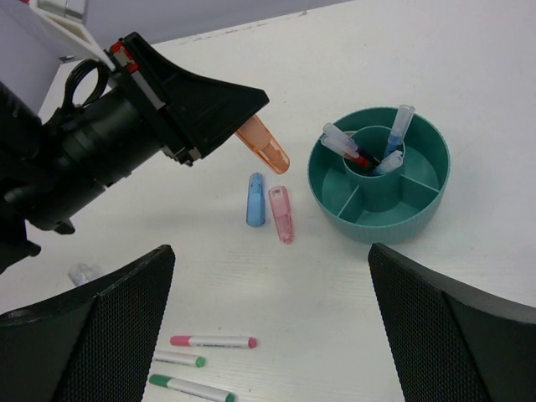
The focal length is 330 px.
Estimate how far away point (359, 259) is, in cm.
41.5
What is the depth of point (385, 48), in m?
0.53
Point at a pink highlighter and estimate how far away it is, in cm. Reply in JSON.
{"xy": [278, 194], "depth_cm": 47.8}
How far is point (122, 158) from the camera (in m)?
0.24
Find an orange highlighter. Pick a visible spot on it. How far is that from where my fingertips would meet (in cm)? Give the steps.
Where the fingertips would meet: pixel (271, 245), depth ≈ 14.9 cm
Orange highlighter: pixel (254, 133), depth ≈ 28.9 cm
Forward = object depth - fingertip depth = 28.9 - 14.9 = 14.0 cm
Right of the fingertips ≈ -1.6 cm
Down from the fingertips ≈ -8.1 cm
Straight-line distance = sqrt(forward^2 + right^2 + down^2) = sqrt(14.0^2 + (-1.6)^2 + (-8.1)^2) = 16.3 cm
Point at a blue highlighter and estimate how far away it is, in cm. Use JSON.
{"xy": [255, 218], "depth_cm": 47.1}
